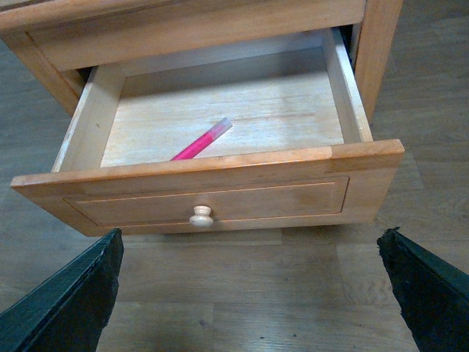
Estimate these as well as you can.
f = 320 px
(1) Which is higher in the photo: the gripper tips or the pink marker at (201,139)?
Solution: the pink marker at (201,139)
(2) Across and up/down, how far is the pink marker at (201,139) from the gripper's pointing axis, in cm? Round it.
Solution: 3cm to the left, 11cm down
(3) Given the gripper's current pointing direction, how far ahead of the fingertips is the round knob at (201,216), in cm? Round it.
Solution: approximately 18cm
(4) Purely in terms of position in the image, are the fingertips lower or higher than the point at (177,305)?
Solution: higher
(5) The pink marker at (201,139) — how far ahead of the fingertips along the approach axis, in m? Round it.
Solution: approximately 0.30m
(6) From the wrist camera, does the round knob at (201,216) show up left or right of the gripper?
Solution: left
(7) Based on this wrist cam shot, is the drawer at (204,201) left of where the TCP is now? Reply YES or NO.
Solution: YES
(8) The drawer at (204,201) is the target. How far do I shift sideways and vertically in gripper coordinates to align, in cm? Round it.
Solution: 2cm to the left, 12cm down
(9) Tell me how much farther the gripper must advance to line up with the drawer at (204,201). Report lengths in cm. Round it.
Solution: approximately 18cm
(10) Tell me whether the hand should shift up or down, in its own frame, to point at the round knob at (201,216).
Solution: down
